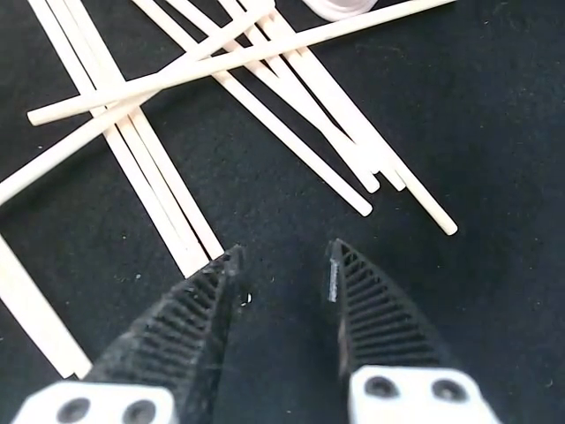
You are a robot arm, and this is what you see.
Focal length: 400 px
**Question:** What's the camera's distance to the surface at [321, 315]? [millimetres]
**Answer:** In camera coordinates, the surface at [321, 315] has a depth of 178 mm.

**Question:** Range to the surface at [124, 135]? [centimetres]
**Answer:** The surface at [124, 135] has a depth from the camera of 16.2 cm.

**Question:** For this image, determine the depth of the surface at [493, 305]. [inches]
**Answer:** The range from the camera to the surface at [493, 305] is 7.5 in.

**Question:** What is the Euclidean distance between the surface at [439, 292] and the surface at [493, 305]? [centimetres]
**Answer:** The distance separating the surface at [439, 292] and the surface at [493, 305] is roughly 2.9 cm.

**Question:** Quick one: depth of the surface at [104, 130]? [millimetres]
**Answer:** The range from the camera to the surface at [104, 130] is 161 mm.

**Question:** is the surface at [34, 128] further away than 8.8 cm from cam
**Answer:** yep

